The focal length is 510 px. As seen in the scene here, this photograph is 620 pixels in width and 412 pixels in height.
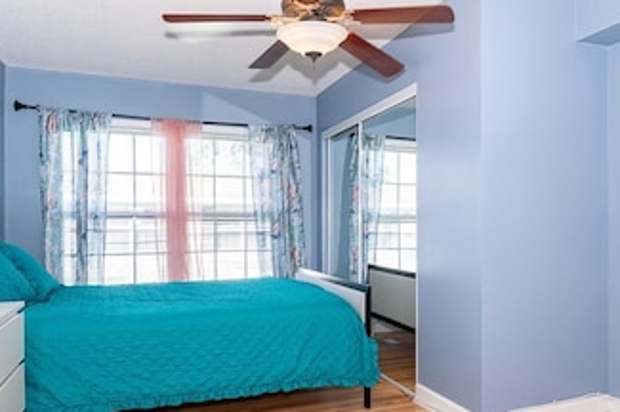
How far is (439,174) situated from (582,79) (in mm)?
979

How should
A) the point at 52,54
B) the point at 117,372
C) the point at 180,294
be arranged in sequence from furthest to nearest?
the point at 52,54 > the point at 180,294 > the point at 117,372

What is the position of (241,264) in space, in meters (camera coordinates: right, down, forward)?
(-0.63, 0.57, 5.08)

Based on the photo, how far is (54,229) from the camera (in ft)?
15.0

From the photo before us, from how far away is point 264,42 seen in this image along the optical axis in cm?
384

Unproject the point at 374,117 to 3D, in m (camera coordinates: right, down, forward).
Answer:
(0.55, -0.71, 4.13)

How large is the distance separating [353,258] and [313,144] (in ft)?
4.34

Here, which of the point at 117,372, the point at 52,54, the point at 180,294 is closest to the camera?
the point at 117,372

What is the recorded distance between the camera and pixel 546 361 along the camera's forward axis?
268cm

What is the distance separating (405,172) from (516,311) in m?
2.55

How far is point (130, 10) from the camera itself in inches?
132

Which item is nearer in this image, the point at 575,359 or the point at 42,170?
the point at 575,359

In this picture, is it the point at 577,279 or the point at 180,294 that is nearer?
the point at 577,279

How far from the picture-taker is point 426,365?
3.09m

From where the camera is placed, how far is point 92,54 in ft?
13.8

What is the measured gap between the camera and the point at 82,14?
3.44 metres

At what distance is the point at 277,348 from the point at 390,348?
6.22 feet

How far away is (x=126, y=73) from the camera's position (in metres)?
4.70

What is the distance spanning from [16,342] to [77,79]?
123 inches

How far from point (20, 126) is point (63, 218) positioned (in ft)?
2.73

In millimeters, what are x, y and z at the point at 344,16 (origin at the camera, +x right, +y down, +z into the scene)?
(164, -832, 2273)

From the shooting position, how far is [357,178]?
4619 millimetres

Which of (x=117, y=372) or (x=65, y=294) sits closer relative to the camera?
(x=117, y=372)
